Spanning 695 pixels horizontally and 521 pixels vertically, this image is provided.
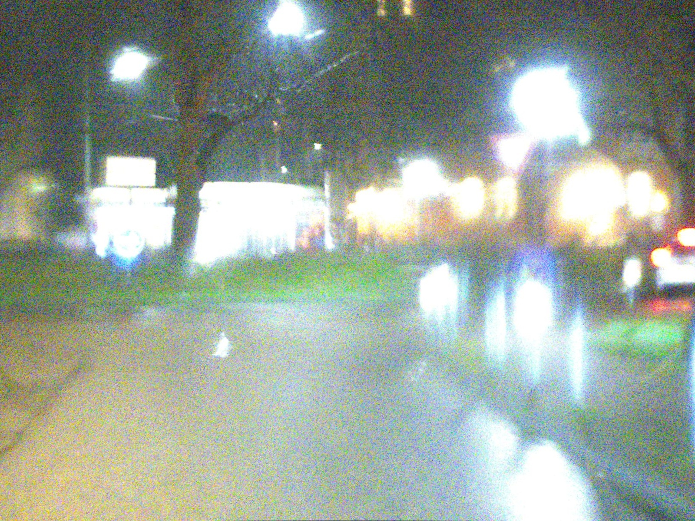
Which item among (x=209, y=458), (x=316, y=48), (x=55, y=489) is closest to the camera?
(x=55, y=489)

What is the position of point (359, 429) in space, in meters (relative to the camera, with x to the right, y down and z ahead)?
(0.09, 1.26, 11.21)

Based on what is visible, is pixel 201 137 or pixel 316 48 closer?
pixel 201 137

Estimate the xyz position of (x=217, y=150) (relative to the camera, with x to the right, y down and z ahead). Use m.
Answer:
(-3.04, -2.55, 34.86)

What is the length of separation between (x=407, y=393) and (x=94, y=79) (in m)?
19.4

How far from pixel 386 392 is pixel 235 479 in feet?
15.4

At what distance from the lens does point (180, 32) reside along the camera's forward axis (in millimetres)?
34016

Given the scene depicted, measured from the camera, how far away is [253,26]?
109 ft

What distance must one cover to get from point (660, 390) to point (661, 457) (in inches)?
155

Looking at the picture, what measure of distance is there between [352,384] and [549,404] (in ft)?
6.16

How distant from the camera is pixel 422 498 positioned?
843 cm

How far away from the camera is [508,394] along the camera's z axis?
531 inches

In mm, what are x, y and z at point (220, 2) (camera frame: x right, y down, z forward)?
(-2660, -5339, 31016)

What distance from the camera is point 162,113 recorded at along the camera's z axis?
1250 inches

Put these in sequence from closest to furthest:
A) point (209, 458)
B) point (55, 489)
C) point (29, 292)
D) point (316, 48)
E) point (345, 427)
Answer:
point (55, 489), point (209, 458), point (345, 427), point (29, 292), point (316, 48)

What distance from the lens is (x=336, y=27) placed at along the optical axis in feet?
101

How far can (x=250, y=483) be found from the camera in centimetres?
878

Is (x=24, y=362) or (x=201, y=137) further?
(x=201, y=137)

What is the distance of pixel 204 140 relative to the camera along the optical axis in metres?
31.8

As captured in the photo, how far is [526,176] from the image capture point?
2308 cm

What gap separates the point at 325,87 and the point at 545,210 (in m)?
12.9

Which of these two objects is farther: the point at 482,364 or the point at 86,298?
the point at 86,298

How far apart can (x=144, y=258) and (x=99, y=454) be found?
22322mm
